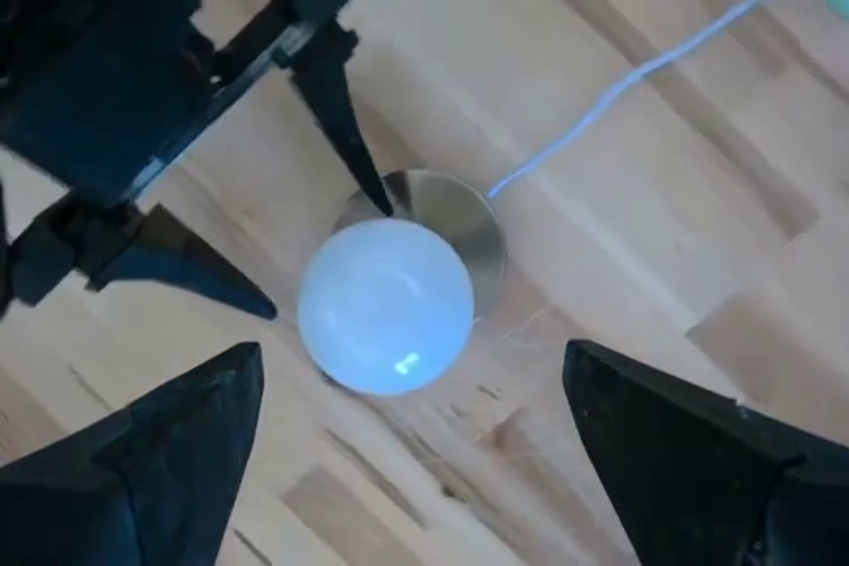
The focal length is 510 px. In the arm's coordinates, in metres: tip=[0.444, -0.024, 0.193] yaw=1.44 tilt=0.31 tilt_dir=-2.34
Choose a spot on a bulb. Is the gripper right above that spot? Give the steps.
Bulb: pixel (385, 304)
Going straight down, the gripper lands at: (450, 308)
Error right in the picture ~ -0.020 m
Error up in the picture ~ 0.001 m
Picture right, in the arm's axes = (cos(yaw), sin(yaw)) = (cos(1.44), sin(1.44)) = (0.130, 0.991)
Picture up, in the arm's axes = (-sin(yaw), cos(yaw)) = (-0.991, 0.130)
Move = error right * picture right + error up * picture up = -0.020 * (0.130, 0.991) + 0.001 * (-0.991, 0.130) = (-0.004, -0.020) m
Target = tip + move = (0.444, -0.024) + (-0.004, -0.020) = (0.440, -0.044) m
Length of the move = sqrt((-0.004)**2 + (-0.020)**2) = 0.02040 m
Lined up (within 0.02 m)? 0.02040 >= 0.02, so no
